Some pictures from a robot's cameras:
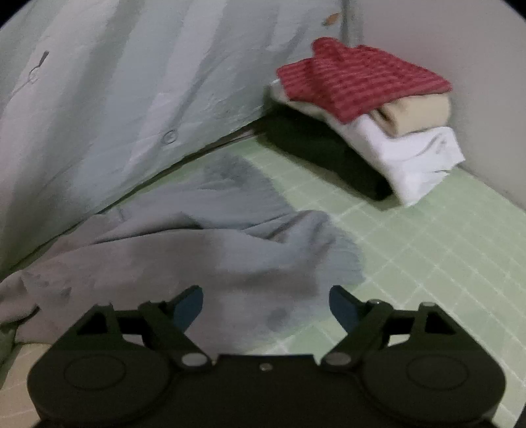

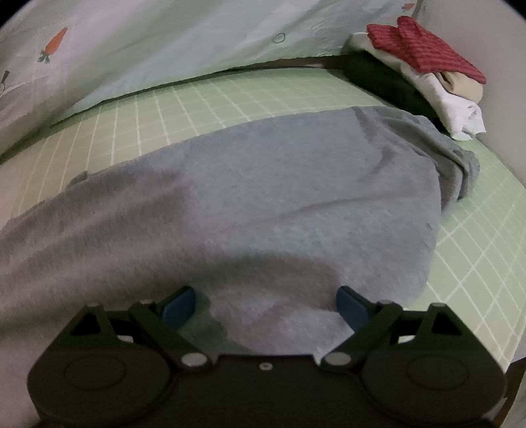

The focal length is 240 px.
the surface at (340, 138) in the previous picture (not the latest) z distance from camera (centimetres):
34
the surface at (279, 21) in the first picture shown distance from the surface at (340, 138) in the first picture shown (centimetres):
27
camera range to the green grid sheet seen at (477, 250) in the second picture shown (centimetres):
20
